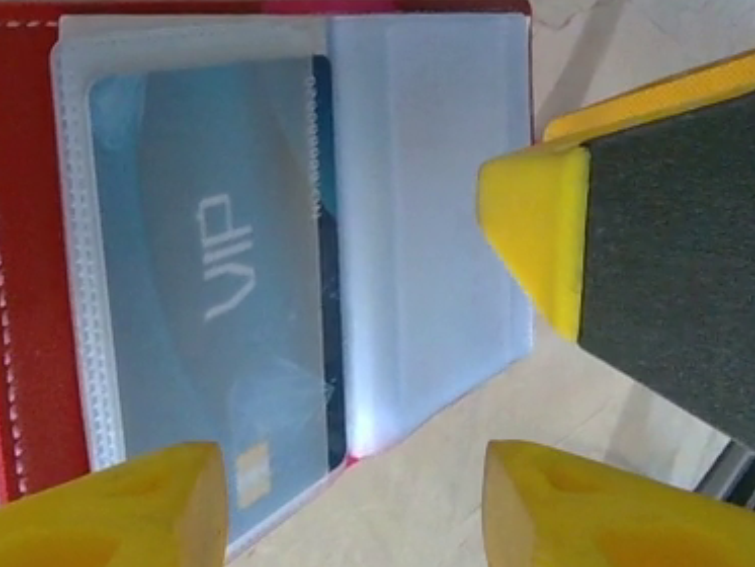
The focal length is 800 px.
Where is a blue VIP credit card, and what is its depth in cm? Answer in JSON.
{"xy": [211, 158], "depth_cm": 13.3}
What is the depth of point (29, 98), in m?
0.110
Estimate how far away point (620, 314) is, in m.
0.131
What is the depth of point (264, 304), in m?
0.146
